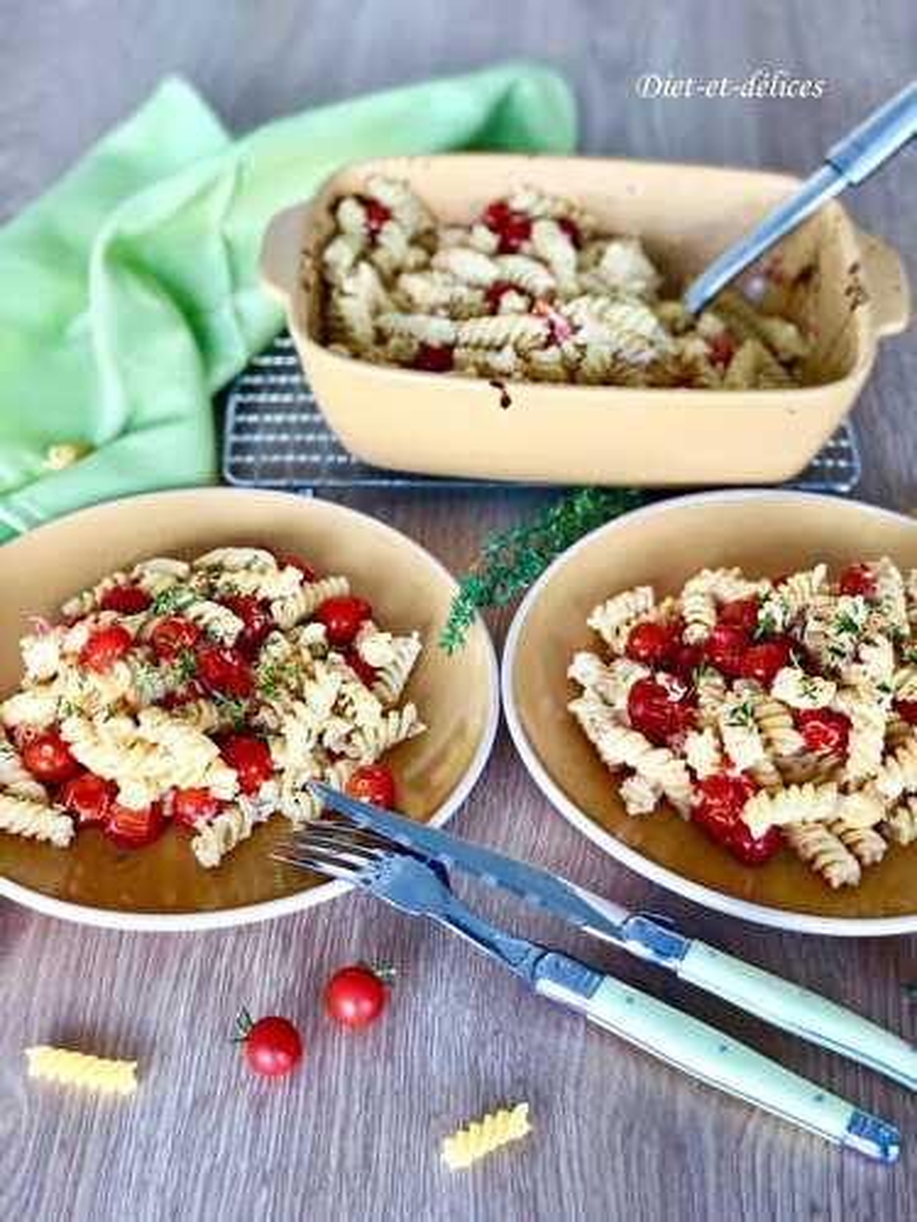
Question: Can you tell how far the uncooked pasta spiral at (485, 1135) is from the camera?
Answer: 60.8 centimeters

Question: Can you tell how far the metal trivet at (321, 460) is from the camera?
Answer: 81.4 centimeters

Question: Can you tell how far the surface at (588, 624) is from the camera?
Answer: 72.2 centimeters

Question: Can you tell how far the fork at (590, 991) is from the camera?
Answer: 61.6 centimeters

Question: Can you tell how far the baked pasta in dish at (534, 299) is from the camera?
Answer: 79.8 centimeters

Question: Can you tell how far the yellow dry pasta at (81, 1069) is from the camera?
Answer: 62.1 centimeters

